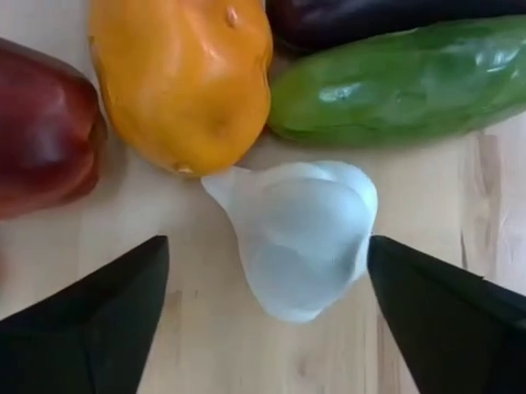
Cutting the print down the middle and keeping only the left piece, would you still have most of the green cucumber?
A: no B: yes
A
A list of the two items meant to run from right to left was accidentally written left to right. Which item heads that mistaken list, the white bulb or the green cucumber?
A: the green cucumber B: the white bulb
B
Does moving the orange pepper at column 182, row 81 rightward, as the camera sees it, eat into the gap between it and the white bulb?
A: no B: yes
B
